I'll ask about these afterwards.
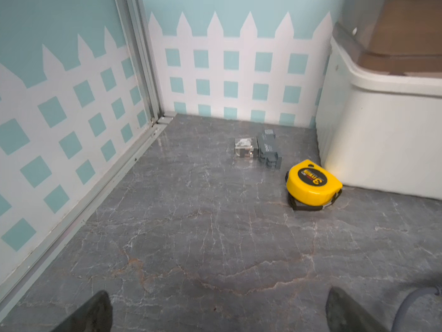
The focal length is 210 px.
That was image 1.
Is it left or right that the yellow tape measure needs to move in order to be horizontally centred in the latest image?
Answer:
Left
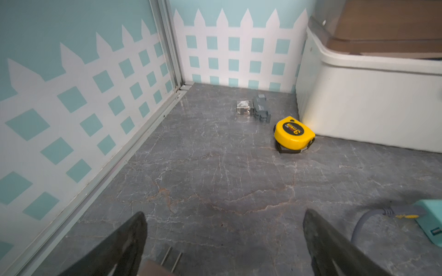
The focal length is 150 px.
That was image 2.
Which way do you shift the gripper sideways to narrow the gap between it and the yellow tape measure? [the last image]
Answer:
Right
